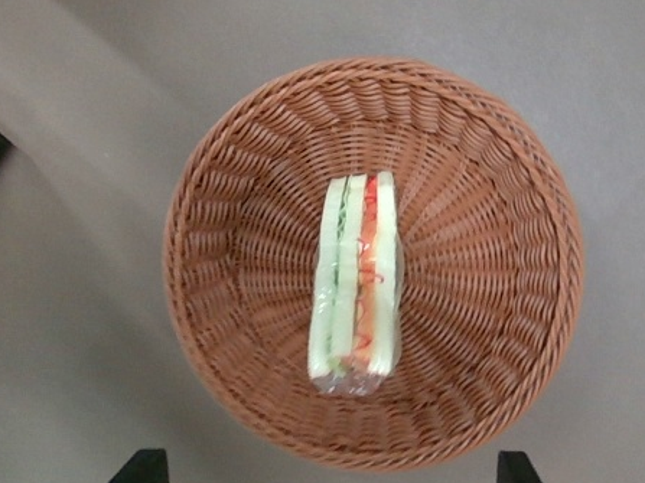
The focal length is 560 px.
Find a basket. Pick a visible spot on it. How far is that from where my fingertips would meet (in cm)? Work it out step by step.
Where the fingertips would meet: at (337, 459), depth ≈ 16.3 cm
Basket: at (488, 228), depth ≈ 41.5 cm
Ahead = object depth − fingertip depth = 41.5 − 16.3 = 25.2 cm
Right of the fingertips ≈ 9.3 cm
Down from the fingertips ≈ -9.1 cm
Total distance = √(ahead² + right² + down²) = √(25.2² + 9.3² + (-9.1)²) = 28.4 cm
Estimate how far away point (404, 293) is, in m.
0.427
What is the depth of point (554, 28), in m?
0.392
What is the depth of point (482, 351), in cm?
43.6
